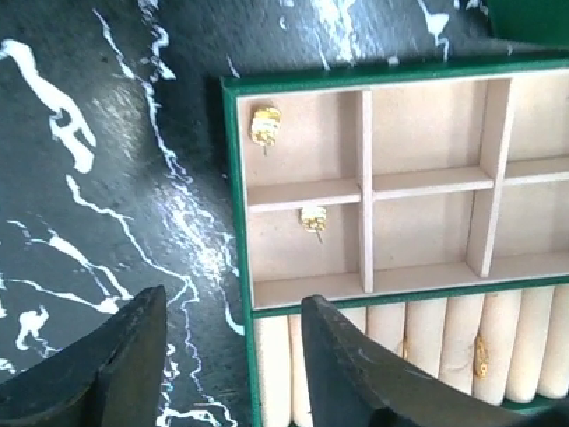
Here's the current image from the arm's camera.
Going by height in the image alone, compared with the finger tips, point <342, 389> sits lower.
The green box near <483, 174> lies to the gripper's right.
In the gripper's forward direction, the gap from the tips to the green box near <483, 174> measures 7.1 cm.
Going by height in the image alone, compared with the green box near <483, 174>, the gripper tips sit lower.
